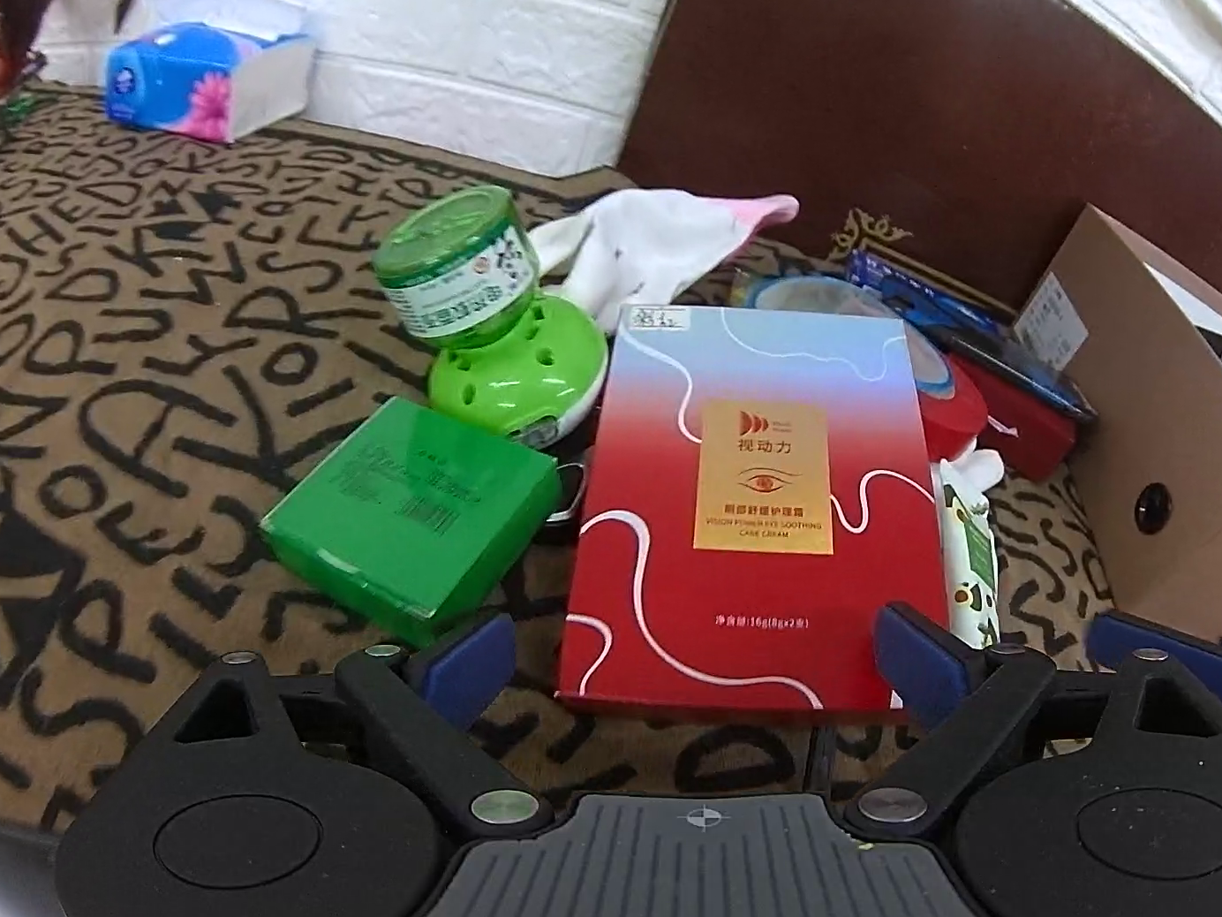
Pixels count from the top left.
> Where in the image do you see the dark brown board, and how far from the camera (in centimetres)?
(893, 121), 37.7cm
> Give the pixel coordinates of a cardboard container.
(1203, 458)
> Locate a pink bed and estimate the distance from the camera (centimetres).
The camera can't see the pink bed from here.
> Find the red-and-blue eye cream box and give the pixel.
(760, 494)
